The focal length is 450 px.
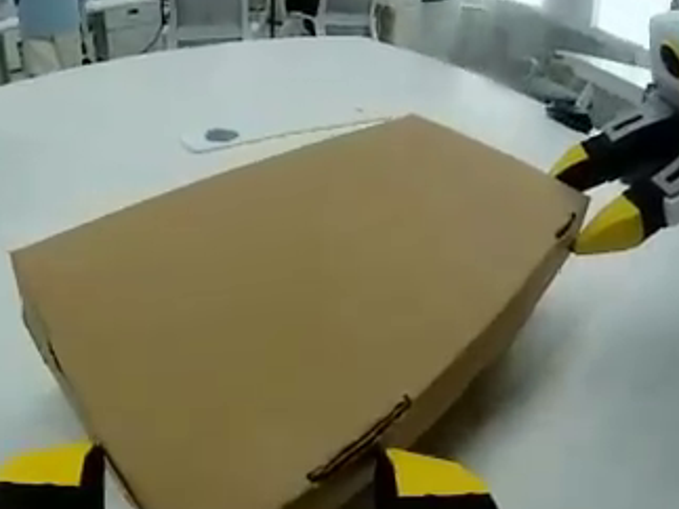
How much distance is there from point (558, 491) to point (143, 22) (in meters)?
3.125

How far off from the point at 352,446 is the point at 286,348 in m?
0.037

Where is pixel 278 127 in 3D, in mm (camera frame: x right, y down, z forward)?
(-72, -158, 532)

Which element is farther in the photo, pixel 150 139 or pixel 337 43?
pixel 337 43

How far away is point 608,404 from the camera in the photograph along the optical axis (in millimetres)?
243

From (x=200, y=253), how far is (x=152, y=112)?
1.599ft

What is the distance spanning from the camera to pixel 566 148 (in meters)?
0.618

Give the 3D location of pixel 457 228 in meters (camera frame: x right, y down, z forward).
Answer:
(0.053, -0.011, 0.193)

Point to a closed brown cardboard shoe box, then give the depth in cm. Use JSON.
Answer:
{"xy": [286, 299], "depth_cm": 14.7}

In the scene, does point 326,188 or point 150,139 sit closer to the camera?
point 326,188

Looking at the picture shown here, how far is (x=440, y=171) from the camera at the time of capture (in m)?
0.234

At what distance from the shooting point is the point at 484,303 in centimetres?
15.7

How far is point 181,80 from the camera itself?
687 millimetres

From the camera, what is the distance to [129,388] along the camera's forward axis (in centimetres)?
11.1

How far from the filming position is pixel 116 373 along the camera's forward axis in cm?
11.4

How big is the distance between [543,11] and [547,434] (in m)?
4.919

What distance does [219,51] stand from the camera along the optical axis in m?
0.891

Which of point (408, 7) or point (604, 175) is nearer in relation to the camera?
point (604, 175)
